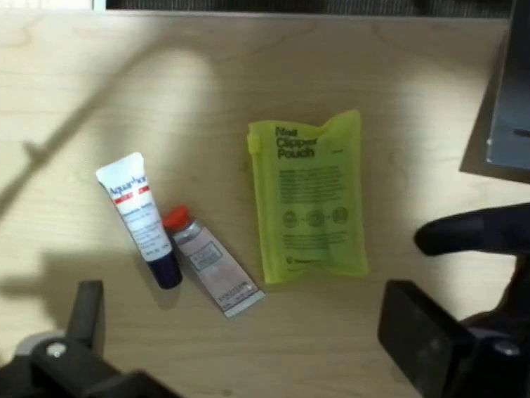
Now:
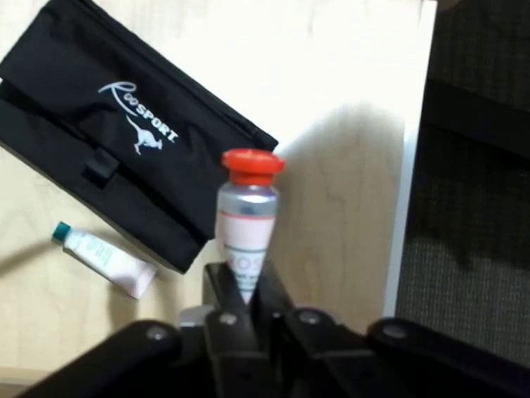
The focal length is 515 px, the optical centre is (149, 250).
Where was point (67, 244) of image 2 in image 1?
out of view
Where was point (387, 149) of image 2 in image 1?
out of view
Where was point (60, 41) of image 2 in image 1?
out of view
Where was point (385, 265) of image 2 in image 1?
out of view
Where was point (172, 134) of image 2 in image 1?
out of view
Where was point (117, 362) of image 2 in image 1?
on the gripper
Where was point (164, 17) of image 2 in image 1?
out of view
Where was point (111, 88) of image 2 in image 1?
out of view
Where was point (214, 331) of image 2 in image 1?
on the gripper
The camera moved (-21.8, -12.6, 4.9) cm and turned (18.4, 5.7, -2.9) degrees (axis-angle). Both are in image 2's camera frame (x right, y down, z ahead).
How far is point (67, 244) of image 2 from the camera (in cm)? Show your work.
In image 1: out of view, so can't triangulate
Depth by eye ~ 32.6 cm
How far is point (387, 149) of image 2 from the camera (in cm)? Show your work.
In image 1: out of view, so can't triangulate
Depth by eye ~ 34.0 cm
